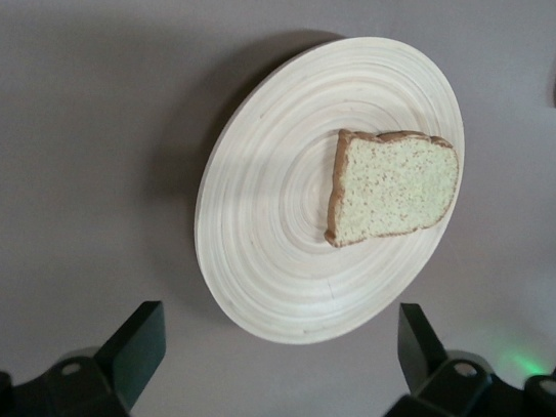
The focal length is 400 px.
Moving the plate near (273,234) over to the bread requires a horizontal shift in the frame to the right.
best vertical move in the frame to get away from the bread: down
